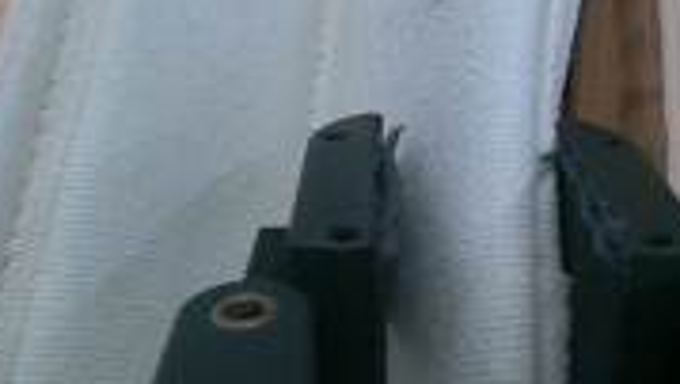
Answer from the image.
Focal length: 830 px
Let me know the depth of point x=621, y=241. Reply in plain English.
In this image, the depth of point x=621, y=241 is roughly 7.9 cm.
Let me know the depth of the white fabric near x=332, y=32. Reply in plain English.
In this image, the depth of the white fabric near x=332, y=32 is roughly 15.7 cm.
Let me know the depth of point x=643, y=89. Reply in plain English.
In this image, the depth of point x=643, y=89 is roughly 15.1 cm.
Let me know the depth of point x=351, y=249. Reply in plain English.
In this image, the depth of point x=351, y=249 is roughly 8.1 cm.
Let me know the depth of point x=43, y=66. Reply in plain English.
In this image, the depth of point x=43, y=66 is roughly 14.7 cm.
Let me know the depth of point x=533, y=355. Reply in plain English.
In this image, the depth of point x=533, y=355 is roughly 9.5 cm.
